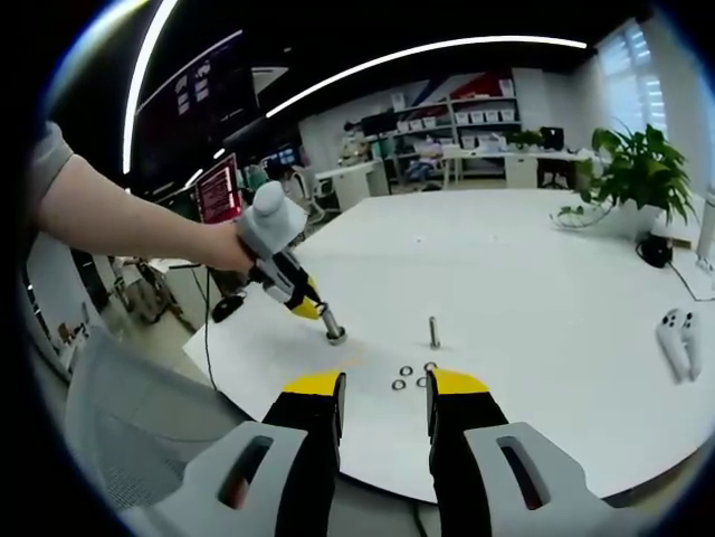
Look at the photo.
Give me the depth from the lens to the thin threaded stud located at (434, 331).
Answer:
319 millimeters
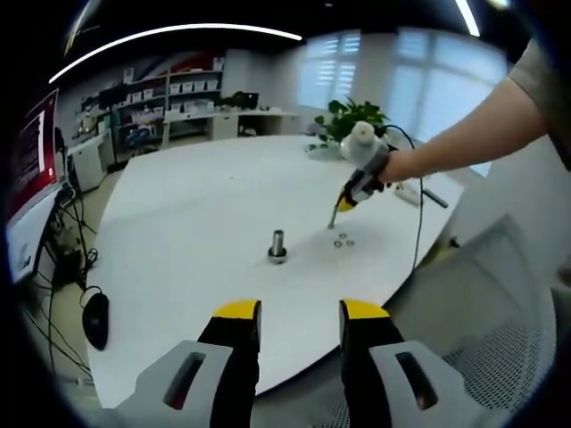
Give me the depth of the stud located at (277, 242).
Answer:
335 millimeters
